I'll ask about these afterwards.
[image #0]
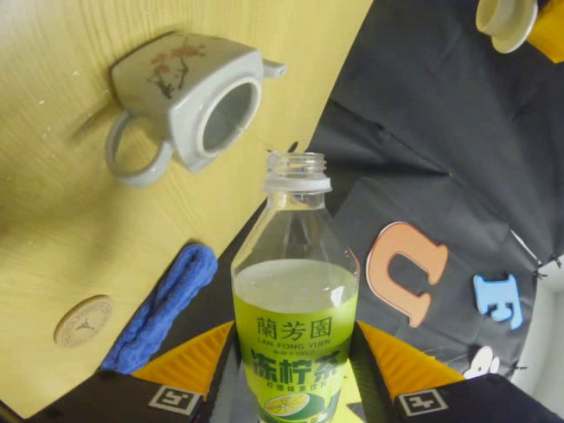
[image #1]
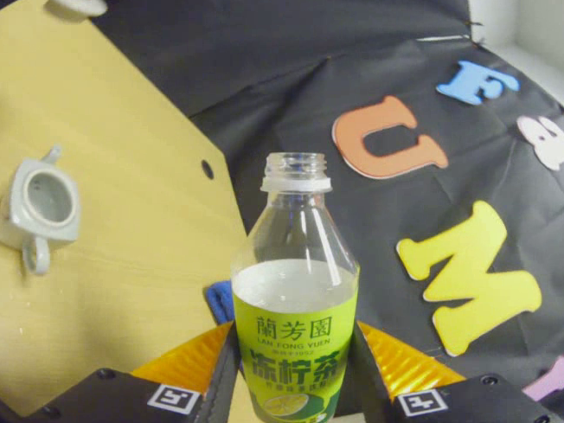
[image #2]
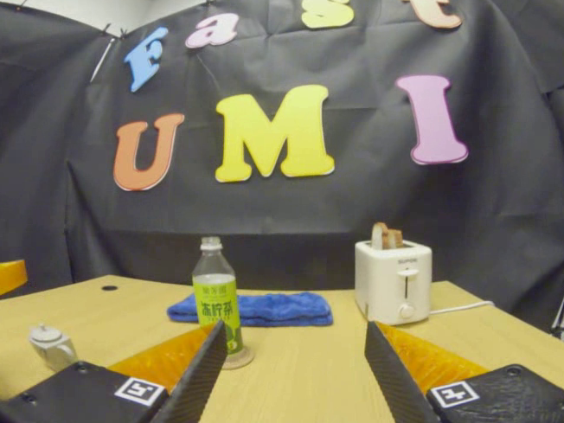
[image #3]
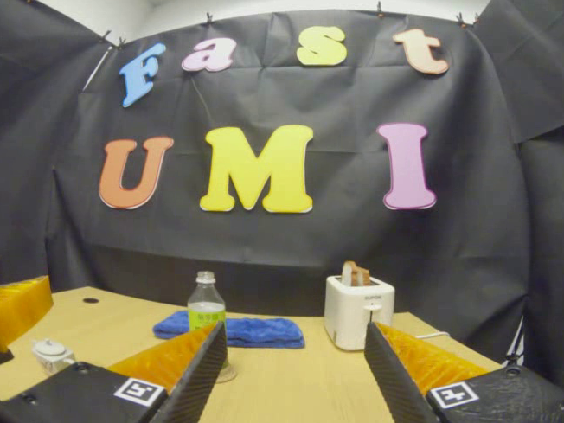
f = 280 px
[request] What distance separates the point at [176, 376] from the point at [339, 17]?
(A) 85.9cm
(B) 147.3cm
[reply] B
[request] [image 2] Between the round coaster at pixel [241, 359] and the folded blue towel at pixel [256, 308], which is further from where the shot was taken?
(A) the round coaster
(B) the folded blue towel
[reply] B
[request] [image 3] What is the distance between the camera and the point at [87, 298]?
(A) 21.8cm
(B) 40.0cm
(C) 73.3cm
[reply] C
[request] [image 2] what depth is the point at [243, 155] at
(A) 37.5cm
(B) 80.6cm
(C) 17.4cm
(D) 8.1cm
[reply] B
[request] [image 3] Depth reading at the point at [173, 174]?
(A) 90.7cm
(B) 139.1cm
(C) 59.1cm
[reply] A
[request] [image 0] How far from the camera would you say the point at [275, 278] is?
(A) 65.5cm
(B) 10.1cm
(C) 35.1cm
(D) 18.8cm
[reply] B
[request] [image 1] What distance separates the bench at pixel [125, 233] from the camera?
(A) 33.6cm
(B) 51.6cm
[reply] A
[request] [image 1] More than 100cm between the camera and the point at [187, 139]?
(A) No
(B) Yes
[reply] A
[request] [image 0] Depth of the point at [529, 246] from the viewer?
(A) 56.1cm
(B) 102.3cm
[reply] B
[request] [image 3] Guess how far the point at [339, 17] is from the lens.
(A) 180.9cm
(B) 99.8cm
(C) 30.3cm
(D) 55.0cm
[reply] B
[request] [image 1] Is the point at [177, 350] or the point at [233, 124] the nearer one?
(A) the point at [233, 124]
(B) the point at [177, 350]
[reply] B
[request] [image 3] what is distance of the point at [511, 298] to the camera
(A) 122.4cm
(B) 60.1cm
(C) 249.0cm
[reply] B
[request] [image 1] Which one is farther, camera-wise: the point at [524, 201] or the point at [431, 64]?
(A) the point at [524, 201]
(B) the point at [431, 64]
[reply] B
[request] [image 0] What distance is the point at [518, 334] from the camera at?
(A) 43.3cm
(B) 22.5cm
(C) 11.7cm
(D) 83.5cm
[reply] D
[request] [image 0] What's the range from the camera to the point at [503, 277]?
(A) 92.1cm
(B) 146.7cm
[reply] A
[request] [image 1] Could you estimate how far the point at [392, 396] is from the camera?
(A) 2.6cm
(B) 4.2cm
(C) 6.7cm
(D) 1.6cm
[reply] C
